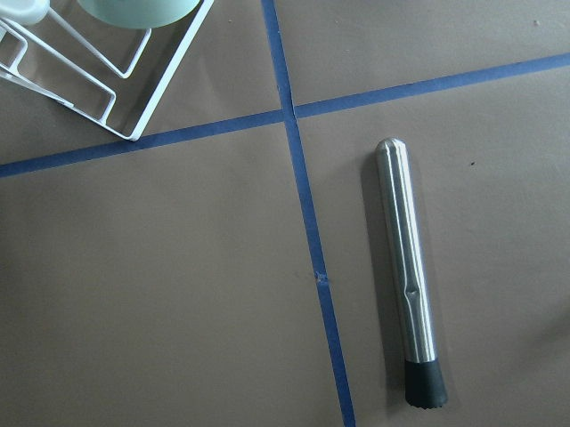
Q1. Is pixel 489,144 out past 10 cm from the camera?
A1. Yes

